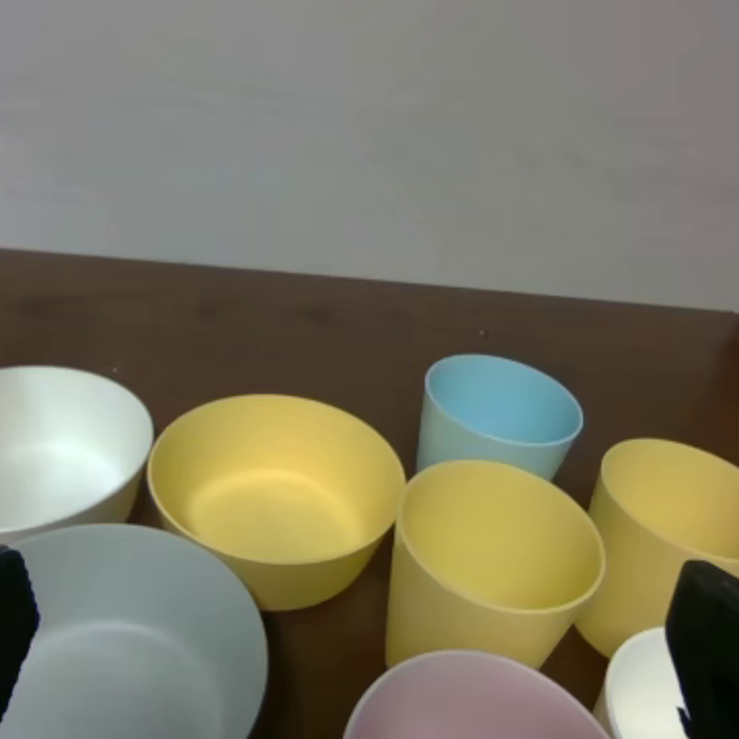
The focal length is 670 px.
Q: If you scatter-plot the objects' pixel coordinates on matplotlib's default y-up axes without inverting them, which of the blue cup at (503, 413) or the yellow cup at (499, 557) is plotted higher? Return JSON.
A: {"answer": "the yellow cup"}
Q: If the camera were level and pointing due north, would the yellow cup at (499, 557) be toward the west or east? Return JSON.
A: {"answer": "east"}
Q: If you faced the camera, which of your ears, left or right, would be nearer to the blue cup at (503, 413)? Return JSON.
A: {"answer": "left"}
